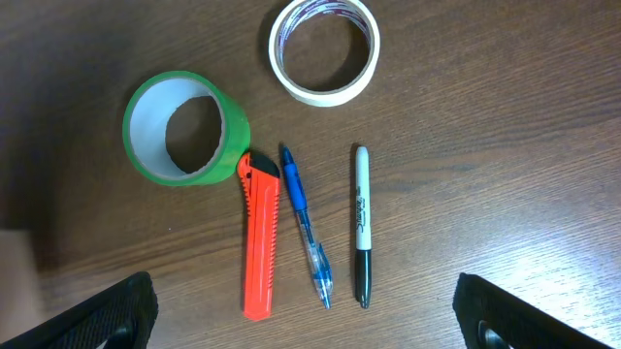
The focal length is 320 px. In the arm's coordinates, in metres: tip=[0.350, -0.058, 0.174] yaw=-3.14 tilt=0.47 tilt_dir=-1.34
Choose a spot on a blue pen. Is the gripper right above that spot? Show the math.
Blue pen: pixel (317, 261)
Spot straight below the gripper: (331, 218)
Gap right in the picture ≈ -0.012 m
Gap up in the picture ≈ -0.036 m
Picture right, in the arm's axes = (cos(yaw), sin(yaw)) = (cos(-3.14), sin(-3.14)) = (-1.000, -0.002)
Picture up, in the arm's axes = (-sin(yaw), cos(yaw)) = (0.002, -1.000)
Move = gap right * picture right + gap up * picture up = -0.012 * (-1.000, -0.002) + (-0.036) * (0.002, -1.000) = (0.012, 0.036) m
New position = tip + move = (0.350, -0.058) + (0.012, 0.036) = (0.362, -0.022) m
Distance to move = sqrt(0.012^2 + 0.036^2) = 0.038 m
Lined up (within 0.02 m)? 0.038 >= 0.02, so no
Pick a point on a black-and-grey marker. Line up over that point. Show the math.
Black-and-grey marker: pixel (363, 207)
Spot straight below the gripper: (331, 218)
Gap right in the picture ≈ 0.026 m
Gap up in the picture ≈ 0.011 m
Picture right, in the arm's axes = (cos(yaw), sin(yaw)) = (cos(-3.14), sin(-3.14)) = (-1.000, -0.002)
Picture up, in the arm's axes = (-sin(yaw), cos(yaw)) = (0.002, -1.000)
Move = gap right * picture right + gap up * picture up = 0.026 * (-1.000, -0.002) + 0.011 * (0.002, -1.000) = (-0.026, -0.011) m
New position = tip + move = (0.350, -0.058) + (-0.026, -0.011) = (0.324, -0.069) m
Distance to move = sqrt((-0.026)^2 + (-0.011)^2) = 0.028 m
Lined up before moving (within 0.02 m)? 0.028 >= 0.02, so no
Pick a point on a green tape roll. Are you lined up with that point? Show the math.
Green tape roll: pixel (176, 86)
Spot straight below the gripper: (331, 218)
Gap right in the picture ≈ -0.128 m
Gap up in the picture ≈ 0.110 m
Picture right, in the arm's axes = (cos(yaw), sin(yaw)) = (cos(-3.14), sin(-3.14)) = (-1.000, -0.002)
Picture up, in the arm's axes = (-sin(yaw), cos(yaw)) = (0.002, -1.000)
Move = gap right * picture right + gap up * picture up = -0.128 * (-1.000, -0.002) + 0.110 * (0.002, -1.000) = (0.128, -0.110) m
New position = tip + move = (0.350, -0.058) + (0.128, -0.110) = (0.478, -0.168) m
Distance to move = sqrt(0.128^2 + (-0.110)^2) = 0.169 m
Lined up (within 0.02 m)? 0.169 >= 0.02, so no
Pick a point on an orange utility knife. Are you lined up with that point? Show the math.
Orange utility knife: pixel (257, 169)
Spot straight below the gripper: (331, 218)
Gap right in the picture ≈ -0.063 m
Gap up in the picture ≈ 0.043 m
Picture right, in the arm's axes = (cos(yaw), sin(yaw)) = (cos(-3.14), sin(-3.14)) = (-1.000, -0.002)
Picture up, in the arm's axes = (-sin(yaw), cos(yaw)) = (0.002, -1.000)
Move = gap right * picture right + gap up * picture up = -0.063 * (-1.000, -0.002) + 0.043 * (0.002, -1.000) = (0.063, -0.043) m
New position = tip + move = (0.350, -0.058) + (0.063, -0.043) = (0.413, -0.101) m
Distance to move = sqrt(0.063^2 + (-0.043)^2) = 0.076 m
Lined up (within 0.02 m)? 0.076 >= 0.02, so no
